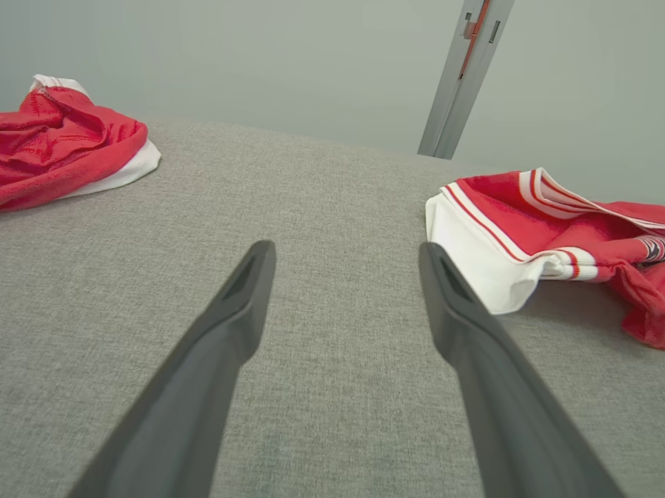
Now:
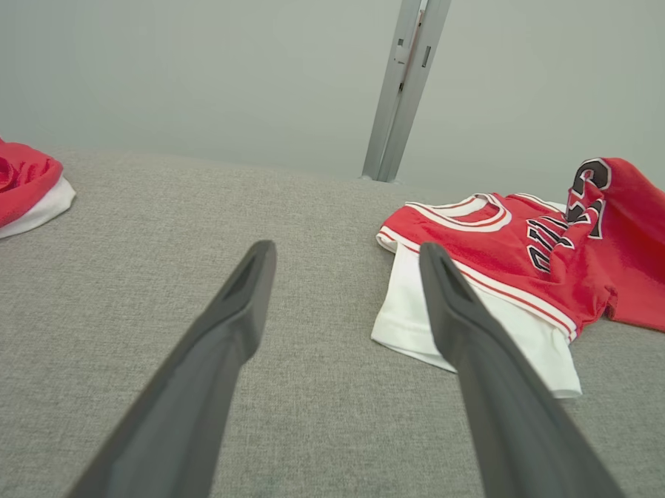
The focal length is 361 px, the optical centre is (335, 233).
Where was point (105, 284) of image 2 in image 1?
[196, 238]
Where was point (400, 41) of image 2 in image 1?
[467, 15]
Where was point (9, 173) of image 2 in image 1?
[103, 132]
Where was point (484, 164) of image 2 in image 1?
[547, 148]
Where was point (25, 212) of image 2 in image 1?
[119, 169]
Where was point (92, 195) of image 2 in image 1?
[176, 157]
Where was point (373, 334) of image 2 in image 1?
hidden
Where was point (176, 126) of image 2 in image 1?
[236, 100]
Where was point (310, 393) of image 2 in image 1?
[398, 352]
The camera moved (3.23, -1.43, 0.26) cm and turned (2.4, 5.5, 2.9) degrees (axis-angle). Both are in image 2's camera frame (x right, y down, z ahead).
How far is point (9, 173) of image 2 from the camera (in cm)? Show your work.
In image 1: (103, 132)
Lens distortion: too large to triangulate
Estimated depth ≈ 27.2 cm
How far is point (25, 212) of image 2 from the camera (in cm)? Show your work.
In image 1: (119, 169)
Lens distortion: too large to triangulate
Estimated depth ≈ 25.3 cm
